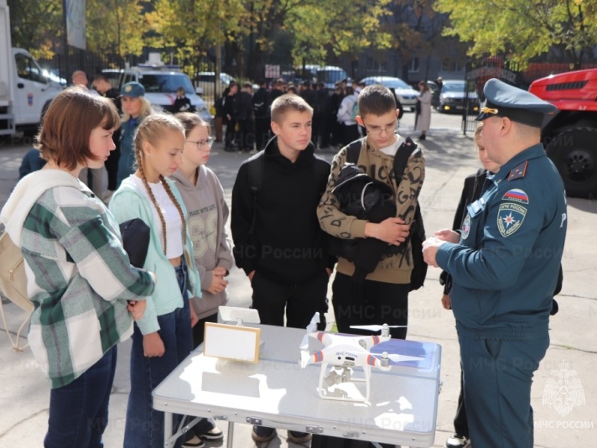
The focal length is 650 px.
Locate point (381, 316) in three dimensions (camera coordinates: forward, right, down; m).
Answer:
(3.38, 0.43, 0.48)

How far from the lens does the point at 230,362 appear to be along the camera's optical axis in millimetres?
2493

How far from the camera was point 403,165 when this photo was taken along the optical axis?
3.29m

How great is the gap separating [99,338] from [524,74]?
67.4ft

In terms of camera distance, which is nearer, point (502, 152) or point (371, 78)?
point (502, 152)

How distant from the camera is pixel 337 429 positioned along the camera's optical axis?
2.06 m

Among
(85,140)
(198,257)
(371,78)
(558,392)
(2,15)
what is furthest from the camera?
(371,78)

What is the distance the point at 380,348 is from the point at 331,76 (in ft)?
98.9

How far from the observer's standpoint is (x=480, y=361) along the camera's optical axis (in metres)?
2.56

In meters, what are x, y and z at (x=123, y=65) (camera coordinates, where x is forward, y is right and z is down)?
(22.44, -6.08, -5.53)

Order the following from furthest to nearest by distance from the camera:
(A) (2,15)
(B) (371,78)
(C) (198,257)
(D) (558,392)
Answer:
1. (B) (371,78)
2. (A) (2,15)
3. (D) (558,392)
4. (C) (198,257)

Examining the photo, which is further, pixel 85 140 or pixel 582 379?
pixel 582 379

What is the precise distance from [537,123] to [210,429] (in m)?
2.33

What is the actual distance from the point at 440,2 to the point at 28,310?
62.9ft

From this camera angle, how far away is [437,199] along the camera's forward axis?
1031 cm

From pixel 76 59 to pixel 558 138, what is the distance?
14.8 meters

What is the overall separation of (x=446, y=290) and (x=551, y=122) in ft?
25.8

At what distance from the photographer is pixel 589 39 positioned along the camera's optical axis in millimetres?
15417

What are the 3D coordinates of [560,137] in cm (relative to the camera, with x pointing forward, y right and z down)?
(1000, 403, -134)

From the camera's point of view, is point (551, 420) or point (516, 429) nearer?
point (516, 429)

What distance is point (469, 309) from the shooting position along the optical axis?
256 centimetres

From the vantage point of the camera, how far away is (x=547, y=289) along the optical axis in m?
2.50

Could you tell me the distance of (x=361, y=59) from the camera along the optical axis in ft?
165
